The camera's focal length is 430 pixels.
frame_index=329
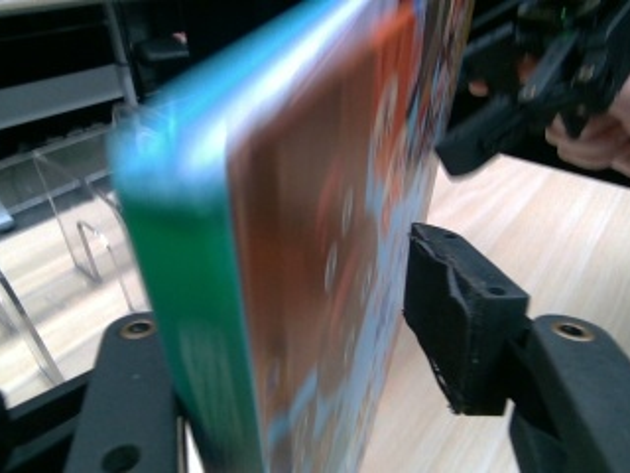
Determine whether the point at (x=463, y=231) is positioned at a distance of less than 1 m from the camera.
yes
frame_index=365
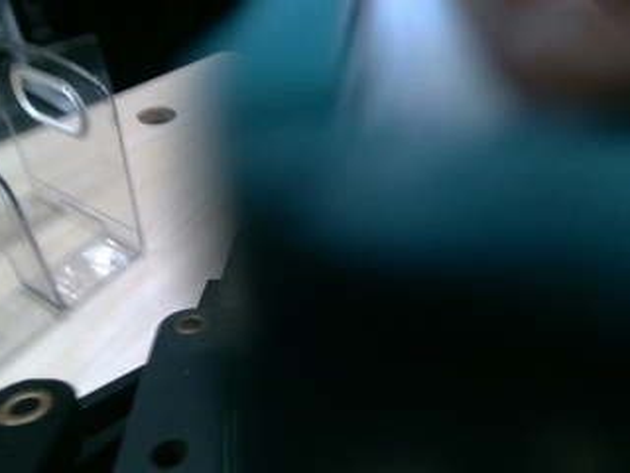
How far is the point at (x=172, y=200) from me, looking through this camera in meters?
0.411 m
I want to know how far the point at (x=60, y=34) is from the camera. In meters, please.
2.273 m
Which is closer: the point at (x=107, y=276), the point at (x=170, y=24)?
the point at (x=107, y=276)
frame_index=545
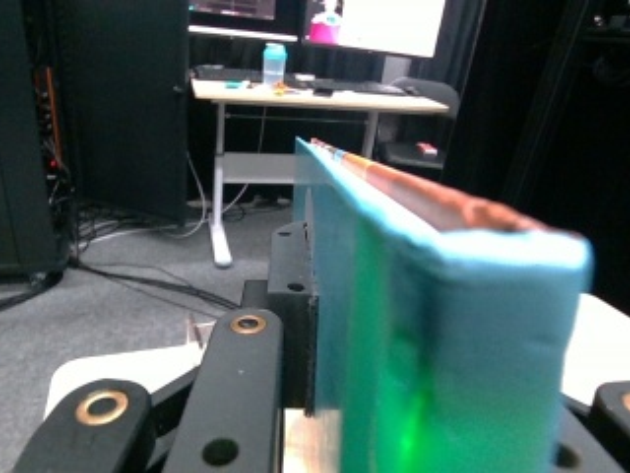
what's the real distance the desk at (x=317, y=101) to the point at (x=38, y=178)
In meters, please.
1.031 m
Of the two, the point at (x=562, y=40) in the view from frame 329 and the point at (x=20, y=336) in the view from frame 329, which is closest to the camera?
the point at (x=562, y=40) in the view from frame 329
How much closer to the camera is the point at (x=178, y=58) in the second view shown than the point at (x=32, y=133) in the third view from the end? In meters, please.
0.473 m
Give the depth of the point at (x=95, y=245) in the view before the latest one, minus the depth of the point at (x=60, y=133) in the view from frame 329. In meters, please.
-1.875 m
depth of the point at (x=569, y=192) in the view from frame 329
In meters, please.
0.544 m
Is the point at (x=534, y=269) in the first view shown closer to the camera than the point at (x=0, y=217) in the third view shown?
yes
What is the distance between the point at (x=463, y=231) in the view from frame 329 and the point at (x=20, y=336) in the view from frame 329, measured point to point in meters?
0.435 m
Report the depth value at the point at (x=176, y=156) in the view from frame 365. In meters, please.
0.468 m
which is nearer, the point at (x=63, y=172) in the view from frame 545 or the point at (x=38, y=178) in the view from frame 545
the point at (x=38, y=178) in the view from frame 545
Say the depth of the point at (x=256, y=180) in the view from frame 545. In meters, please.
2.184 m
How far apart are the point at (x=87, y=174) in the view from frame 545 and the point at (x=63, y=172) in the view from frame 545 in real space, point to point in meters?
0.111 m
